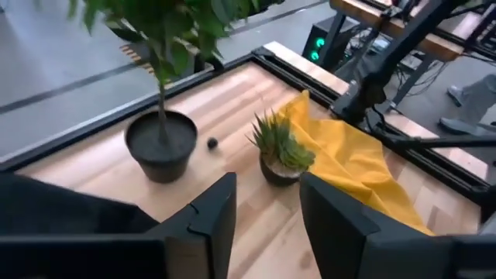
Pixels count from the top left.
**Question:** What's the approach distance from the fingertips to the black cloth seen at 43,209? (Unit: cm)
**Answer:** Estimated 22.8 centimeters.

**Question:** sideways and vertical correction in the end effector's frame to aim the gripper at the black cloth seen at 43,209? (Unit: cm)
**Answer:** The gripper should go 33.1 centimeters to the left and 17.6 centimeters down.

